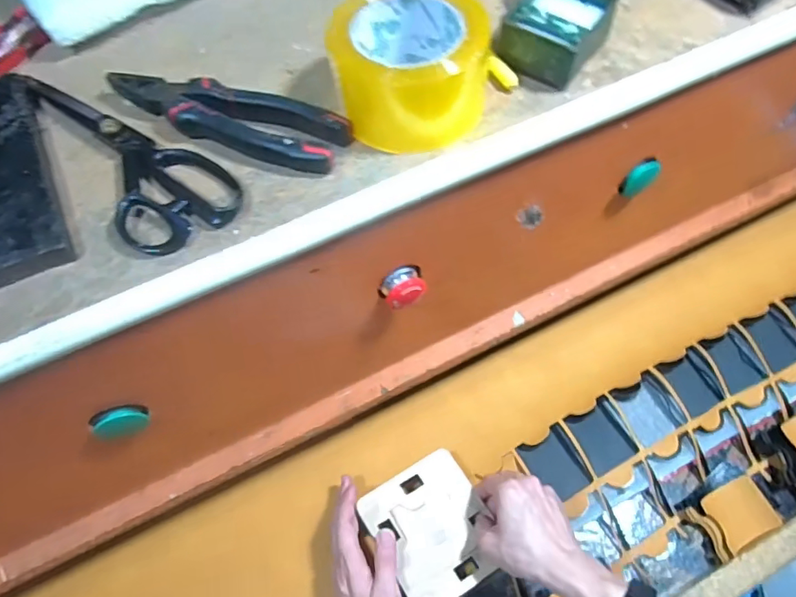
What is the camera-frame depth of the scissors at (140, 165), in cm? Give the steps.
Edges: (8, 77), (238, 182)
Actual span parallel to the image plane ≈ 18.7 cm
Apparent span = sqrt((238 - 8)^2 + (182 - 77)^2) = 253 px
Focal length ≈ 500 px
Distance = focal length * actual span / apparent span = 500 * 18.7 / 253 = 37.0 cm
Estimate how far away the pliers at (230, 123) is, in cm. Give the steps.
Edges: (107, 80), (353, 142)
Actual span parallel to the image plane ≈ 19.1 cm
Apparent span = sqrt((353 - 107)^2 + (142 - 80)^2) = 254 px
Distance = focal length * actual span / apparent span = 500 * 19.1 / 254 = 37.6 cm
